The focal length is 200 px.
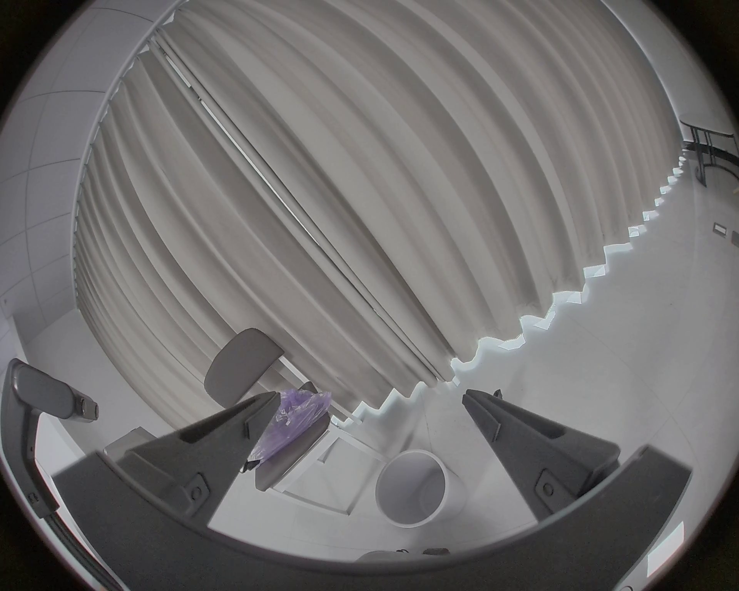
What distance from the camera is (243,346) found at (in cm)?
77.6

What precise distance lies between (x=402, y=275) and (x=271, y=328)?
680 millimetres

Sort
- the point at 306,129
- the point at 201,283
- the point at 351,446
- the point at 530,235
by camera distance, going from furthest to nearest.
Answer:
the point at 351,446 > the point at 201,283 > the point at 530,235 > the point at 306,129

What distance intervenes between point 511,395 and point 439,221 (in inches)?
28.21

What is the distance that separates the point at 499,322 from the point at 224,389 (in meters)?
1.240

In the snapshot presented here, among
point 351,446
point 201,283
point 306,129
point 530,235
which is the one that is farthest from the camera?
point 351,446

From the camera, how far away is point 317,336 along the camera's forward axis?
88.1 cm

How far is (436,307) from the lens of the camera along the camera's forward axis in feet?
2.492

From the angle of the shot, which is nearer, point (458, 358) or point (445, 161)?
point (445, 161)

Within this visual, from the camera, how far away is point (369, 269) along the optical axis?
27.02 inches

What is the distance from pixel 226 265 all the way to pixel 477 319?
1.105 metres

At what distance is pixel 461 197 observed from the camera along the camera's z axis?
56.1cm

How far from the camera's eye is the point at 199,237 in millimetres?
768

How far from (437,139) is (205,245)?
1.084 metres

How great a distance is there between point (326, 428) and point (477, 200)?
902mm

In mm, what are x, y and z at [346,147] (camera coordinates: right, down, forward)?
(-73, -484, 558)

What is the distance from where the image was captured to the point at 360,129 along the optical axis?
0.532 m

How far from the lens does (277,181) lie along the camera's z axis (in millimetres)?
561

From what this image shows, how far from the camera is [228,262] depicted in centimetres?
71.1

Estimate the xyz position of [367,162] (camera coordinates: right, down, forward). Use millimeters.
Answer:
(-5, -438, 578)

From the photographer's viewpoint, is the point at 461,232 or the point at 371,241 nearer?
the point at 461,232

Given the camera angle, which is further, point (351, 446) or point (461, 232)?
point (351, 446)

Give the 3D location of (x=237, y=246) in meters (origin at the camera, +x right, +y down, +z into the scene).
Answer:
(-0.555, -0.209, 0.732)
